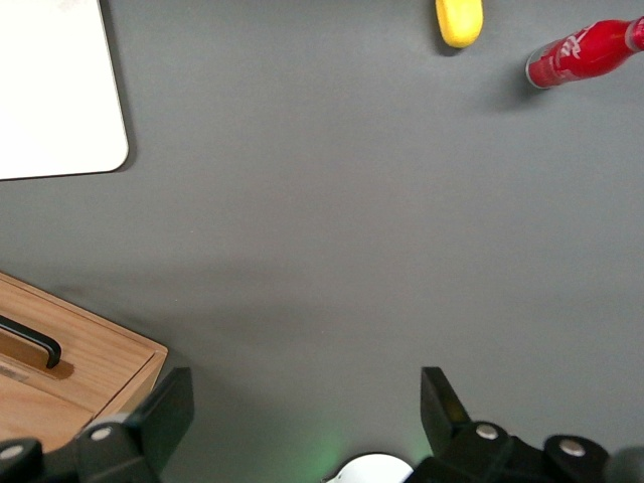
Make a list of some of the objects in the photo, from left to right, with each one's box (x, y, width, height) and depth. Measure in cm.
wooden drawer box: [0, 274, 167, 177], 49.9 cm
white rectangular board: [0, 0, 128, 179], 51.5 cm
red bottle: [526, 17, 118, 72], 37.4 cm

